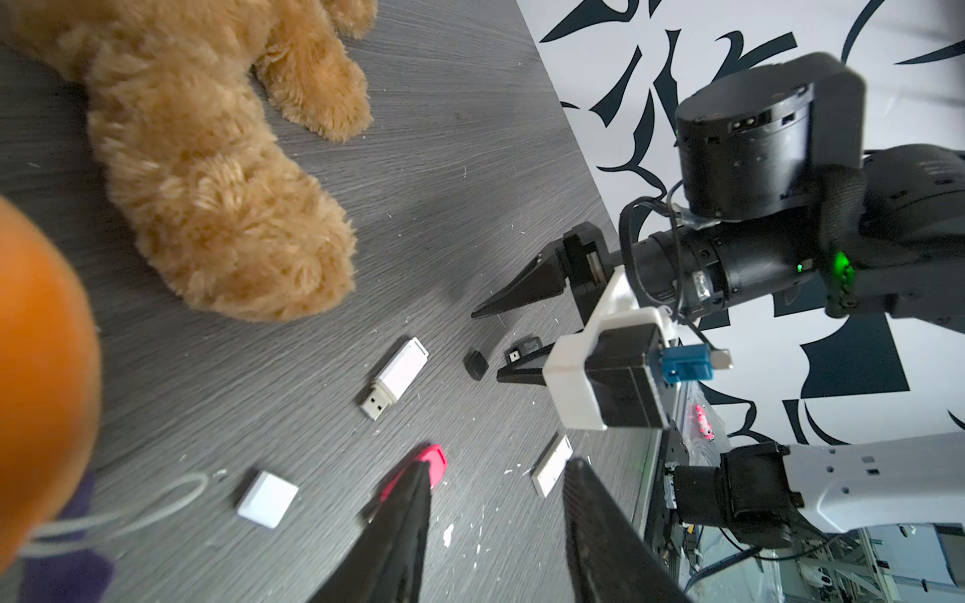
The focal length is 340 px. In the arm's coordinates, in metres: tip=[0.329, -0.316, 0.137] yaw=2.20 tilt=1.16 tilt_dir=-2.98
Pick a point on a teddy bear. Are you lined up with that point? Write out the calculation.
Teddy bear: at (246, 237)
Spot straight below the gripper: (320, 481)
Gap right in the picture ≈ -0.069 m
Gap up in the picture ≈ 0.069 m
Picture right, in the arm's axes = (cos(yaw), sin(yaw)) = (cos(2.20), sin(2.20)) = (-0.589, 0.808)
Picture up, in the arm's axes = (-sin(yaw), cos(yaw)) = (-0.808, -0.589)
Move = gap right × picture right + gap up × picture up = -0.069 × (-0.589, 0.808) + 0.069 × (-0.808, -0.589) = (-0.015, -0.096) m
Target = tip + move = (0.329, -0.316) + (-0.015, -0.096) = (0.314, -0.412) m
Length of the move = √((-0.015)² + (-0.096)²) = 0.097 m
Lined up (within 0.02 m)? 0.097 ≥ 0.02, so no
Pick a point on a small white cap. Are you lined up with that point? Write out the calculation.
Small white cap: at (266, 501)
Spot straight below the gripper: (320, 481)
Gap right in the picture ≈ -0.025 m
Gap up in the picture ≈ -0.007 m
Picture right, in the arm's axes = (cos(yaw), sin(yaw)) = (cos(2.20), sin(2.20)) = (-0.589, 0.808)
Picture up, in the arm's axes = (-sin(yaw), cos(yaw)) = (-0.808, -0.589)
Move = gap right × picture right + gap up × picture up = -0.025 × (-0.589, 0.808) + (-0.007) × (-0.808, -0.589) = (0.020, -0.016) m
Target = tip + move = (0.329, -0.316) + (0.020, -0.016) = (0.349, -0.332) m
Length of the move = √(0.020² + (-0.016)²) = 0.026 m
Lined up (within 0.02 m)? 0.026 ≥ 0.02, so no
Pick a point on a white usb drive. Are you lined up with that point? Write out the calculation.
White usb drive: at (407, 363)
Spot straight below the gripper: (320, 481)
Gap right in the picture ≈ 0.036 m
Gap up in the picture ≈ 0.063 m
Picture right, in the arm's axes = (cos(yaw), sin(yaw)) = (cos(2.20), sin(2.20)) = (-0.589, 0.808)
Picture up, in the arm's axes = (-sin(yaw), cos(yaw)) = (-0.808, -0.589)
Move = gap right × picture right + gap up × picture up = 0.036 × (-0.589, 0.808) + 0.063 × (-0.808, -0.589) = (-0.072, -0.008) m
Target = tip + move = (0.329, -0.316) + (-0.072, -0.008) = (0.257, -0.324) m
Length of the move = √((-0.072)² + (-0.008)²) = 0.072 m
Lined up (within 0.02 m)? 0.072 ≥ 0.02, so no
